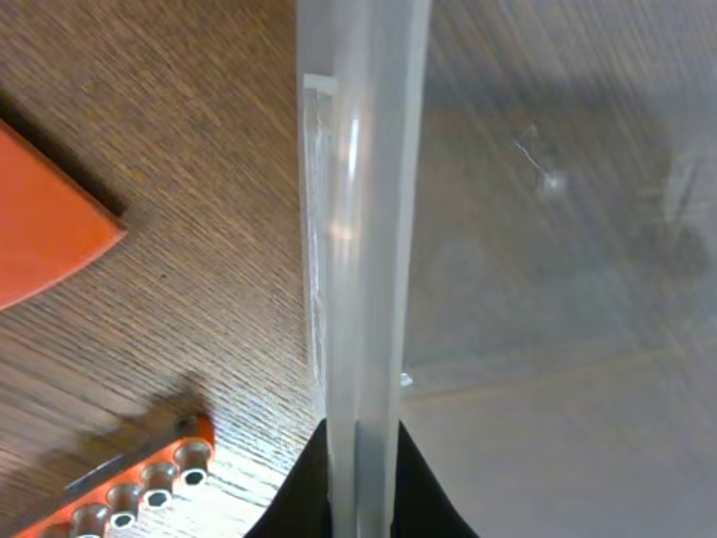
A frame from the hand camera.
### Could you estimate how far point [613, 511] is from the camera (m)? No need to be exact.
0.27 metres.

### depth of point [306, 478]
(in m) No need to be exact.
0.07 metres.

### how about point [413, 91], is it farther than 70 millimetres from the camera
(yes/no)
Yes.

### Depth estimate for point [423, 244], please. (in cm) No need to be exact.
17 centimetres.

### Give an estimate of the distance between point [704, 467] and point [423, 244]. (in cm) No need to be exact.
24 centimetres.

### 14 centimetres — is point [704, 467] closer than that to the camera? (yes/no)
No.

